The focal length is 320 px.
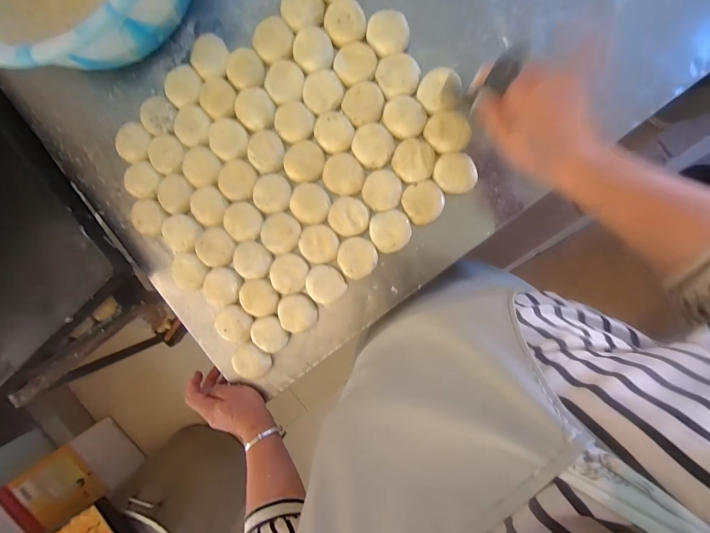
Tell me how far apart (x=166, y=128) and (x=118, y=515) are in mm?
1340

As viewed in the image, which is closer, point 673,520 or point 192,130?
point 673,520

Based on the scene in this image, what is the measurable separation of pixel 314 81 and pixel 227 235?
25.8cm

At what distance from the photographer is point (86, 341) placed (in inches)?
22.41

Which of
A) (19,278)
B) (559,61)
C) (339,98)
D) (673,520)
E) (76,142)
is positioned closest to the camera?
(673,520)

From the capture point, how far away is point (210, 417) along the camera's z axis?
48.6cm

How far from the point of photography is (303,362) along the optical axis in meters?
0.510

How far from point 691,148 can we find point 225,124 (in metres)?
1.524

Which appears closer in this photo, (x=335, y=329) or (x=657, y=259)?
(x=657, y=259)

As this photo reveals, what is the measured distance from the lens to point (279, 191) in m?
0.474

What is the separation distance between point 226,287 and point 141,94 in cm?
33.3

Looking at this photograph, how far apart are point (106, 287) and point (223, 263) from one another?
8.41 inches

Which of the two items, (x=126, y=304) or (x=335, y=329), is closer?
(x=335, y=329)

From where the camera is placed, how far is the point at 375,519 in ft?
0.687

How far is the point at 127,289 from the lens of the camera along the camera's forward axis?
56.2 cm

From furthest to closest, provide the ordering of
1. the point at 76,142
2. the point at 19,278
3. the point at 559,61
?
the point at 19,278
the point at 76,142
the point at 559,61

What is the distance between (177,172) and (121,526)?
130.7 cm

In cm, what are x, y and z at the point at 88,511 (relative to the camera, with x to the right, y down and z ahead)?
(-85.4, 78.6, 101.5)

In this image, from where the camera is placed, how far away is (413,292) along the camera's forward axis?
48.3 centimetres

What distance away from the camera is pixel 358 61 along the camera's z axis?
1.457 ft

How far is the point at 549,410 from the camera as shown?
0.614 feet

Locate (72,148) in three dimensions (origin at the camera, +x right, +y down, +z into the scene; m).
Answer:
(-0.455, -0.189, 0.510)

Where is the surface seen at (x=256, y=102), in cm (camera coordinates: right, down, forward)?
(-14.1, -23.5, 45.5)
